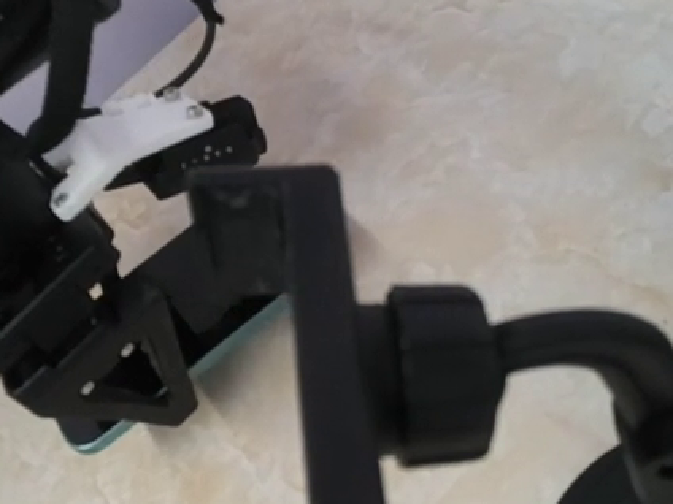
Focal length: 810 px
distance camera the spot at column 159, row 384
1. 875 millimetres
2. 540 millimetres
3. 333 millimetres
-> 3
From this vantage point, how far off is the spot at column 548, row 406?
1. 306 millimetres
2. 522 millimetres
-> 1
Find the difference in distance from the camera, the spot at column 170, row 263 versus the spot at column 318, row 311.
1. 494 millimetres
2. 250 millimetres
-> 2
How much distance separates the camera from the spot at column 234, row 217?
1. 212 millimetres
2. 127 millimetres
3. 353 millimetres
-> 2
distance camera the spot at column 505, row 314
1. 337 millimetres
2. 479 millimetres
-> 1
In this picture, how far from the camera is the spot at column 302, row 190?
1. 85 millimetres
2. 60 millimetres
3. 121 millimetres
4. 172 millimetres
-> 3
